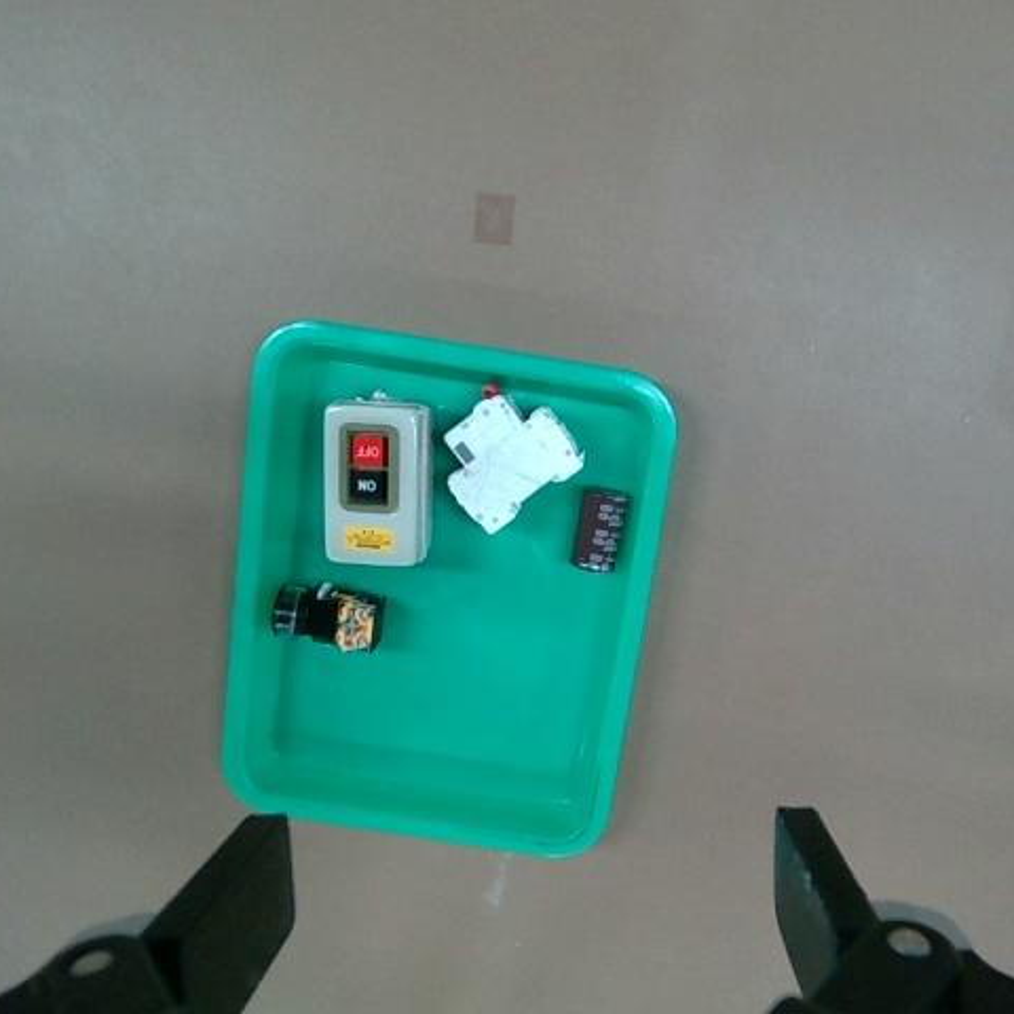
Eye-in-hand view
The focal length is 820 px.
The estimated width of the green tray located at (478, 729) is 262mm.
